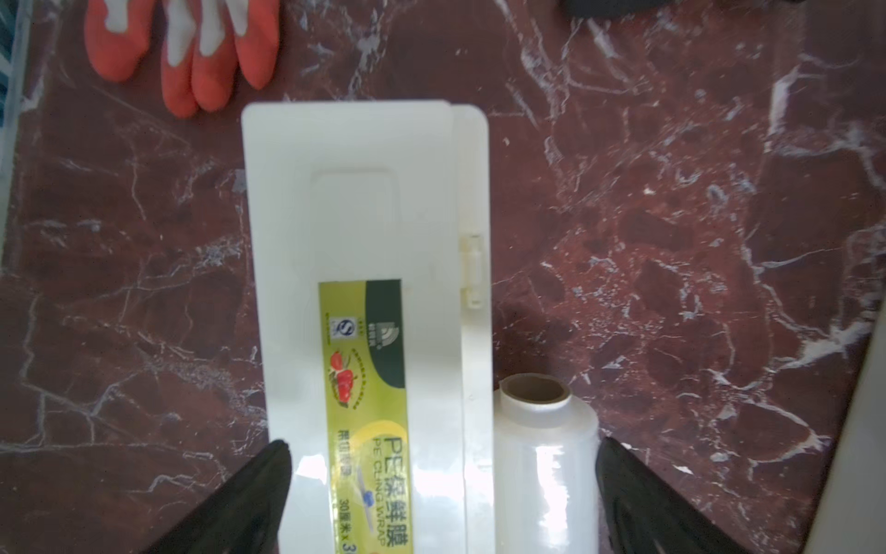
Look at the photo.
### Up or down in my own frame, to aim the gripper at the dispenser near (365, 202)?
up

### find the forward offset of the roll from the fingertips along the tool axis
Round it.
3 centimeters

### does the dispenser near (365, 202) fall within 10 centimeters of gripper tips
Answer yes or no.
yes

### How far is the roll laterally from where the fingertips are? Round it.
5 centimeters to the right

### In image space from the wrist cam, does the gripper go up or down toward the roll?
down

